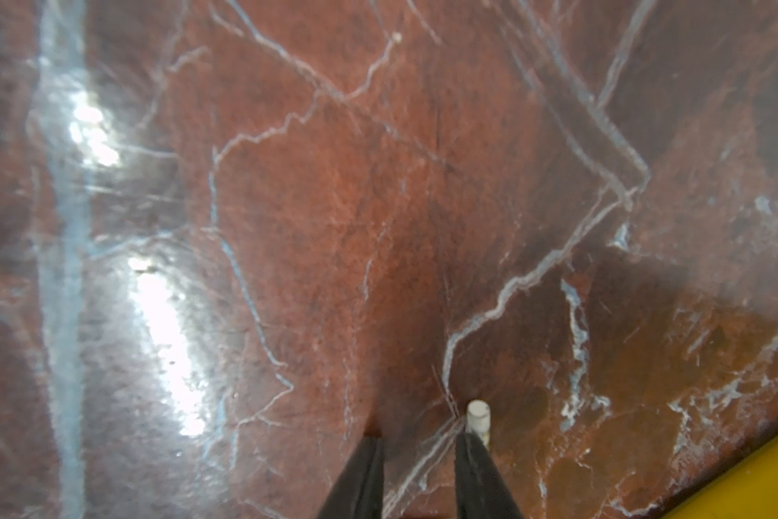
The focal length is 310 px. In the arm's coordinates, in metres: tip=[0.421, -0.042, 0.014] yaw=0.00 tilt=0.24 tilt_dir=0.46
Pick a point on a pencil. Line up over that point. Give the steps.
Pencil: at (477, 415)
Spot straight below the gripper: (416, 439)
Error right in the picture ≈ 0.019 m
Error up in the picture ≈ 0.007 m
Picture right, in the arm's axes = (cos(yaw), sin(yaw)) = (cos(0.00), sin(0.00)) = (1.000, 0.000)
Picture up, in the arm's axes = (-sin(yaw), cos(yaw)) = (0.000, 1.000)
Move = error right × picture right + error up × picture up = 0.019 × (1.000, 0.000) + 0.007 × (0.000, 1.000) = (0.019, 0.007) m
Target = tip + move = (0.421, -0.042) + (0.019, 0.007) = (0.440, -0.035) m
Distance to move = √(0.019² + 0.007²) = 0.02025 m
Already lined up (within 0.02 m)? 0.02025 ≥ 0.02, so no
